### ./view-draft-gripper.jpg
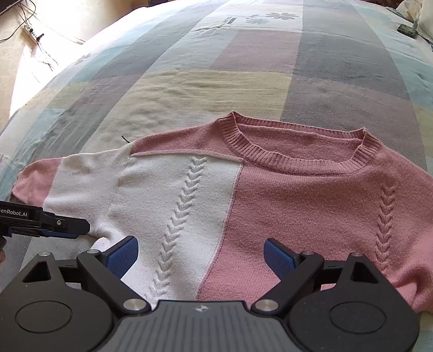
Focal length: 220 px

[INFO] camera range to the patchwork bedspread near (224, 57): 44 cm.
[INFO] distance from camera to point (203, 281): 20 cm.
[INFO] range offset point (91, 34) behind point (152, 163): 120 cm.
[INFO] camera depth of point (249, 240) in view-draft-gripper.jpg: 22 cm.
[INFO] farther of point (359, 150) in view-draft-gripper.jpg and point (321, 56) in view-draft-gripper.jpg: Point (321, 56) in view-draft-gripper.jpg.
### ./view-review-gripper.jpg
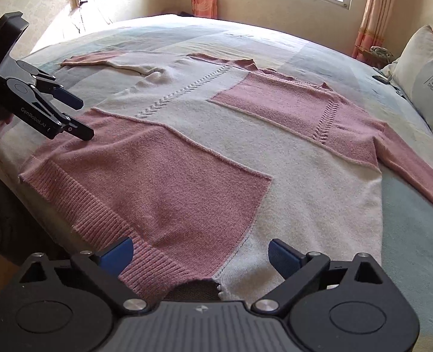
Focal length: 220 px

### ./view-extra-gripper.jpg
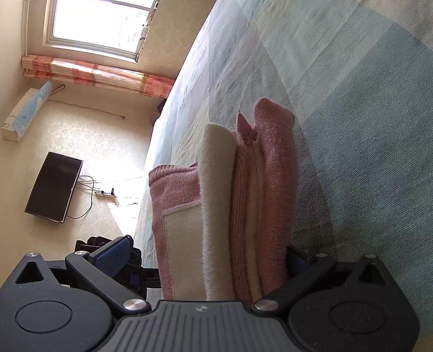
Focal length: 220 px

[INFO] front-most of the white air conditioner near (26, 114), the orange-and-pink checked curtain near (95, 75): The white air conditioner.
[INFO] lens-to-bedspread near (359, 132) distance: 17 cm.
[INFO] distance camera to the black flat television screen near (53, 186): 176 cm.
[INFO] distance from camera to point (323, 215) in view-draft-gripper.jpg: 22 cm.
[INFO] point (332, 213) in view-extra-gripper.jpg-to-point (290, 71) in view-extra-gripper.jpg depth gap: 10 cm.
